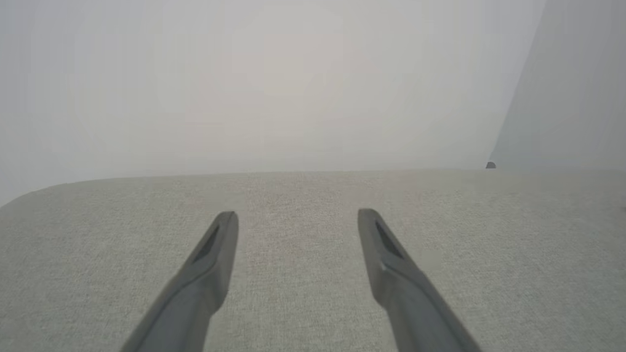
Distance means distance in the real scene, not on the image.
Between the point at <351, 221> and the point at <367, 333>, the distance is 13.1 centimetres.
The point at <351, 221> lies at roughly 33.7 centimetres from the camera.
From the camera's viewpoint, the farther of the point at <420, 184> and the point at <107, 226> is the point at <420, 184>.
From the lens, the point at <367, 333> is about 22.4 centimetres away.
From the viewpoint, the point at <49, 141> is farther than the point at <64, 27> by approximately 8.6 centimetres.
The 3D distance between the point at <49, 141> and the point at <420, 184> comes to 69.1 centimetres.
